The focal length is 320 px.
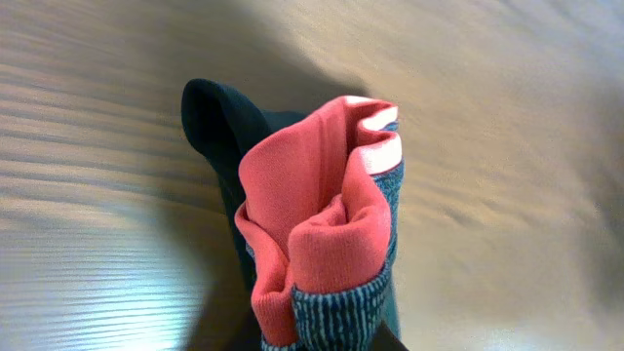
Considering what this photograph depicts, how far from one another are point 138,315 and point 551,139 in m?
0.408

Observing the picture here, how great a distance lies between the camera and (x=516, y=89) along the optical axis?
12.69 inches

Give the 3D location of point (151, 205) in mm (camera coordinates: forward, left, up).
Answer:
(194, 100, -18)

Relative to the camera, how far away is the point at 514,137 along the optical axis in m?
0.316

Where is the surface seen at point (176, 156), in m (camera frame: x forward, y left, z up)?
(0.202, 0.088, 0.013)

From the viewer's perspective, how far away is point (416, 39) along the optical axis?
279 mm

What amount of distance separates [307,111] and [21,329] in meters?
0.210

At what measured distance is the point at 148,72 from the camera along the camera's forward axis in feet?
0.652

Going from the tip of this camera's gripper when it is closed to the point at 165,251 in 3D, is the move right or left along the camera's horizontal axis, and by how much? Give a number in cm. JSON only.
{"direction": "left", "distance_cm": 9.1}

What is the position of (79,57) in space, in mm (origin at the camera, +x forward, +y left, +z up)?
(186, 139, 71)

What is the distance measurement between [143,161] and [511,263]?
0.328m

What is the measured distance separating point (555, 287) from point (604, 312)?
9.0 cm

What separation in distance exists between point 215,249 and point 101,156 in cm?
8.8

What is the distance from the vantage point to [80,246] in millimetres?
179

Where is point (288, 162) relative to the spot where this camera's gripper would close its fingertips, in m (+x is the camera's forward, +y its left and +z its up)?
(0.015, 0.008, 0.039)

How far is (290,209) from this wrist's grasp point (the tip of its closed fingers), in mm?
26

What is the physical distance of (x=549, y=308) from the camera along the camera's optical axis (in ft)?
1.047

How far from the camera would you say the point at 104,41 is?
0.191m

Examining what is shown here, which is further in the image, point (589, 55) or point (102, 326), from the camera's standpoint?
point (589, 55)

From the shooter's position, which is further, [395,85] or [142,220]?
[395,85]

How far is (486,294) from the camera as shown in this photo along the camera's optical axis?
0.289 meters

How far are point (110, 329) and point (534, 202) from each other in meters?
0.376

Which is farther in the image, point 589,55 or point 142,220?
point 589,55

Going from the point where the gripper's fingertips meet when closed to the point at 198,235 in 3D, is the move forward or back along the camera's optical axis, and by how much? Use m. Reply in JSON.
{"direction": "forward", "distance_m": 0.108}

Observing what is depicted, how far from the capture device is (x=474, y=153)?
0.295m

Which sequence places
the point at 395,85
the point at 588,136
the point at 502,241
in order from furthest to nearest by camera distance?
the point at 588,136 → the point at 502,241 → the point at 395,85

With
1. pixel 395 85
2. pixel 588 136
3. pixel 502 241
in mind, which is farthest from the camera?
pixel 588 136
